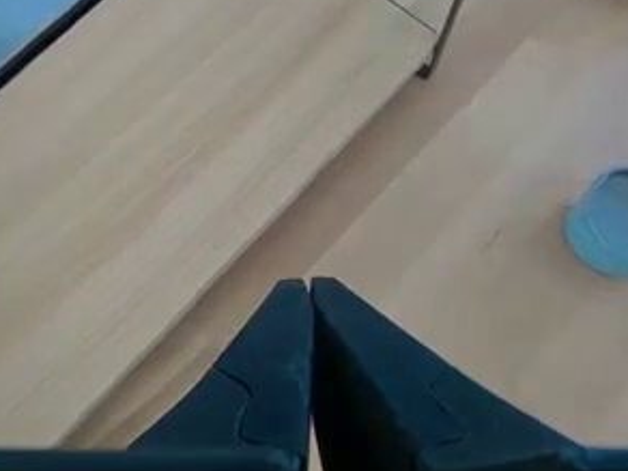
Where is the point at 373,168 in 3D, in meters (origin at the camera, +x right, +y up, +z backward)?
(0.040, 0.047, -0.491)

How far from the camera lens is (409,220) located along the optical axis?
1.578 feet

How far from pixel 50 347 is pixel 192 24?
0.765ft

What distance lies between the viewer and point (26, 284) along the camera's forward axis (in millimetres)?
409

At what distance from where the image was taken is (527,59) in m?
0.523

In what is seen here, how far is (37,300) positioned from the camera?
0.407 metres

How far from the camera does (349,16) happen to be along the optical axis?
1.556ft

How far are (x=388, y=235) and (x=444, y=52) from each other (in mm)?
150

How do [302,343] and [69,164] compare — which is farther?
[69,164]

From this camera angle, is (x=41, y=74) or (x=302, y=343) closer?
(x=302, y=343)

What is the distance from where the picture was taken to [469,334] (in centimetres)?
46.1

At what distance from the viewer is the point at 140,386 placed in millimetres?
439

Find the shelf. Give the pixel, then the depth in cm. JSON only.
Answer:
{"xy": [186, 119], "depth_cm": 44.6}

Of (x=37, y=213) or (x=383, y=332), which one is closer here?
(x=383, y=332)

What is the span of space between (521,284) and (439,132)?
4.65 inches

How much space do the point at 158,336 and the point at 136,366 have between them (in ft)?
0.162

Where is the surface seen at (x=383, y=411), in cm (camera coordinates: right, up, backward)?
(0.6, -1.7, -6.8)

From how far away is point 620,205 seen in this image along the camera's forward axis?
1.527 ft
